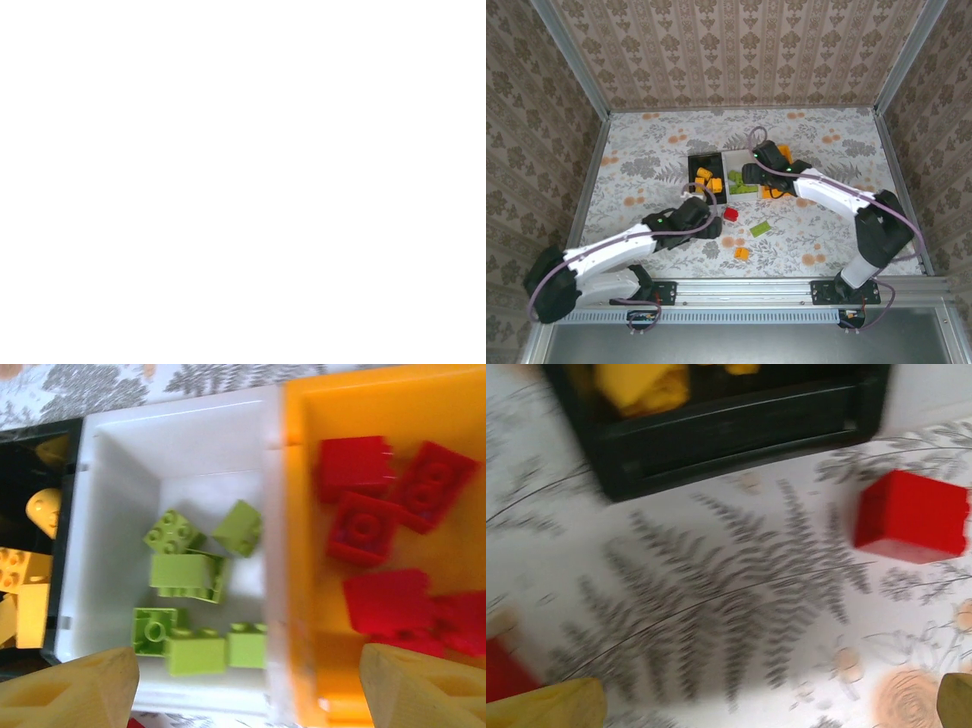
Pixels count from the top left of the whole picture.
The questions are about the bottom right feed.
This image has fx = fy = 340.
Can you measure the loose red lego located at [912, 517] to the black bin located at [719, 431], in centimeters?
8.7 centimeters.
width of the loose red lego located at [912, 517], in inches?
1.9 inches.
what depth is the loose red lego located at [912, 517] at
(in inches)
5.6 inches.
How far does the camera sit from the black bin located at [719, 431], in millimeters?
126 millimeters.
